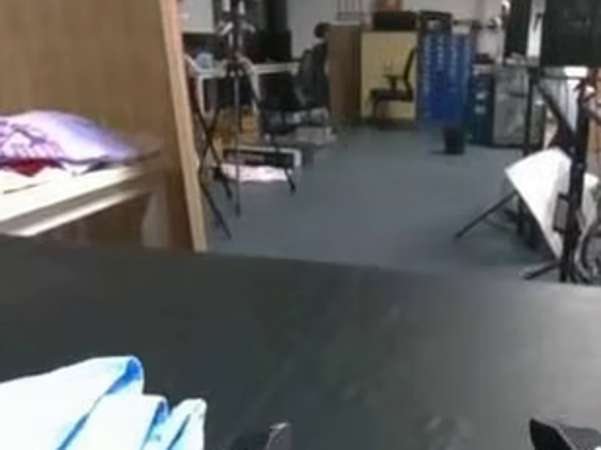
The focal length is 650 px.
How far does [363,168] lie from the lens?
16.728 ft

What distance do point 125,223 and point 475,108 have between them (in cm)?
541.8

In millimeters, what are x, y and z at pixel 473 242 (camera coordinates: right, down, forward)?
(897, 90, 3257)

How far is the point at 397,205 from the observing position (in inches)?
156.81

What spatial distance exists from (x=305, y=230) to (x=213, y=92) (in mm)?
2216

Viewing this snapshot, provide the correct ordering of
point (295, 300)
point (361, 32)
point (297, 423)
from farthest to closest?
1. point (361, 32)
2. point (295, 300)
3. point (297, 423)

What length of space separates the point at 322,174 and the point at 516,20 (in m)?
2.235

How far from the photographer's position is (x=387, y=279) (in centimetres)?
58.8

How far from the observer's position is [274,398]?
40.1 cm

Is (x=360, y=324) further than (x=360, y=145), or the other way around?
(x=360, y=145)

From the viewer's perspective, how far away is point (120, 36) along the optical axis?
154.1cm

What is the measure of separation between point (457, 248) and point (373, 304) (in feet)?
8.940

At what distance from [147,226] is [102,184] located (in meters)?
0.230

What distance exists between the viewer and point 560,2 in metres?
1.995

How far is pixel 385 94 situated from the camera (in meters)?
6.908

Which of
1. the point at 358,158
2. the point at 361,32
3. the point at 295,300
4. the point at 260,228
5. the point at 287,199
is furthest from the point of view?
the point at 361,32

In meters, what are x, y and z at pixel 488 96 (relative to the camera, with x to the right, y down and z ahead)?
(1.808, -1.229, 6.098)

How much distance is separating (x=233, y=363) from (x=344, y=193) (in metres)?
3.919

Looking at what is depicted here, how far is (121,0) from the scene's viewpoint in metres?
1.511

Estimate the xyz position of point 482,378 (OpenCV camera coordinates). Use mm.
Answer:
(120, 101, 406)

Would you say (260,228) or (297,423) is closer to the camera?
(297,423)

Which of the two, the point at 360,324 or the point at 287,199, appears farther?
the point at 287,199

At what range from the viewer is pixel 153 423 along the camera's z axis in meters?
0.337
